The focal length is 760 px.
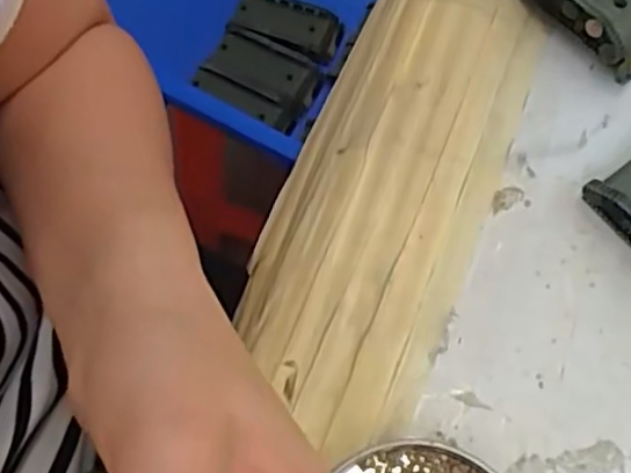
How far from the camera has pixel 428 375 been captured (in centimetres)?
27.4

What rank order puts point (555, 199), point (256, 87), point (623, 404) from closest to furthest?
1. point (623, 404)
2. point (555, 199)
3. point (256, 87)

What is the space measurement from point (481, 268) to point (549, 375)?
0.044 m

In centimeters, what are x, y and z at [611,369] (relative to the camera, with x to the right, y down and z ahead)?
(10.5, 4.7, 27.5)

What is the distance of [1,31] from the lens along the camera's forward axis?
27.6 cm

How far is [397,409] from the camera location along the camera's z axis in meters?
0.270

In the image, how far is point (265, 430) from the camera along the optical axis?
0.644ft

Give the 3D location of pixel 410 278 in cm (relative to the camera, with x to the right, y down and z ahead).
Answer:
(3.5, 1.5, 28.2)

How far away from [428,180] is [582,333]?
0.258 ft

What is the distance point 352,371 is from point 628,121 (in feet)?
0.504

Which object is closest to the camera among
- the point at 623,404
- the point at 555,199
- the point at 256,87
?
the point at 623,404

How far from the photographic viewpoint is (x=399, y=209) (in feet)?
0.956

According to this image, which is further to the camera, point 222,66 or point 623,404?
point 222,66

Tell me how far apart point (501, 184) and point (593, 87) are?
62 millimetres

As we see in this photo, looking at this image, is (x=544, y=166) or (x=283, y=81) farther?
(x=283, y=81)

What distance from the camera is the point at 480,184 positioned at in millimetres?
298

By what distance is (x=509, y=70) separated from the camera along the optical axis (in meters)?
0.314

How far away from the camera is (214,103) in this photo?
571 mm

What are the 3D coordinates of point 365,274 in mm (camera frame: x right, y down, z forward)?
(18, 13, 280)

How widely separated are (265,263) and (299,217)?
0.88 inches

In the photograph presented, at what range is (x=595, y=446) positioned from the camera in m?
0.267

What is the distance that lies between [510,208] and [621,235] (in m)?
0.042
